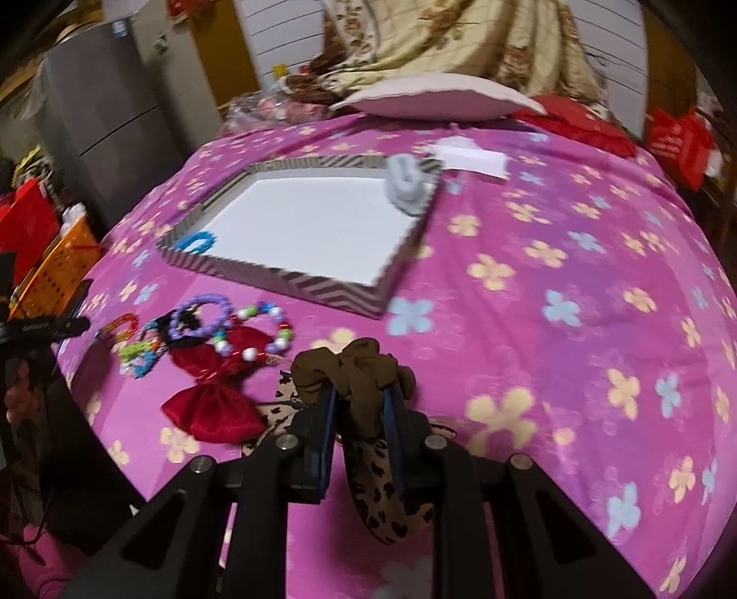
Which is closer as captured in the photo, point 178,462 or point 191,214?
point 178,462

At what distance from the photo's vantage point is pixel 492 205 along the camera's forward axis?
286mm

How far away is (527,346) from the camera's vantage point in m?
0.173

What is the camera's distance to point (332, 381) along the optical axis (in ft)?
0.378

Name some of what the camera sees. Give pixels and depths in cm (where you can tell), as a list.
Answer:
- pink floral bedspread (576, 295): 19.2 cm
- striped tray (277, 279): 22.9 cm
- blue bead bracelet (199, 241)
- red satin bow (214, 396): 16.4 cm
- pale blue scrunchie (406, 189): 25.7 cm

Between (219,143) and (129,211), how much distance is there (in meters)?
0.732

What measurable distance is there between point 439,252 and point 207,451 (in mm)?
250

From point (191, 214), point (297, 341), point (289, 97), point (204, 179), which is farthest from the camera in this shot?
point (289, 97)

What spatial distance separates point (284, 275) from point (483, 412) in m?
0.174

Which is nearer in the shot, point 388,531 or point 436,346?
point 388,531

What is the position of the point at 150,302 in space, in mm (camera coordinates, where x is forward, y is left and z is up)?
(298, 268, 17)

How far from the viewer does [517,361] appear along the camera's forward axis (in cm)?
15.6

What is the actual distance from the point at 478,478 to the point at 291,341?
17.8cm

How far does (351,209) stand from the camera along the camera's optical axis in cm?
31.8

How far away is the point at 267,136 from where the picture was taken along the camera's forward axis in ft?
2.336

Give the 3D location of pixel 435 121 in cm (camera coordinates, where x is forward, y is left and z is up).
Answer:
(51.8, -18.5, 44.4)

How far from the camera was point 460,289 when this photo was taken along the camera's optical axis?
0.693 feet

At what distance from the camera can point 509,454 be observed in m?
0.133
